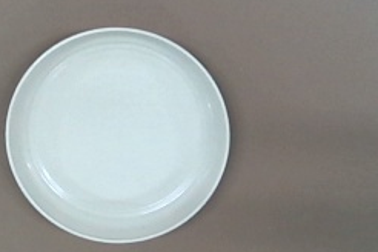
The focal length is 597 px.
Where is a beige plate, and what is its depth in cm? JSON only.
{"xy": [117, 134], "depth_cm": 54.7}
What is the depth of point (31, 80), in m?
0.522
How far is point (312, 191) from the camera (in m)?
0.567
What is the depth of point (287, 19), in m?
0.531
